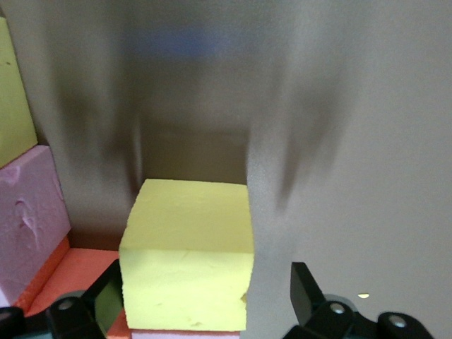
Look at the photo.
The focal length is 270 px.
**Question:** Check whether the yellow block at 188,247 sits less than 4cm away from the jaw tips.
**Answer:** no

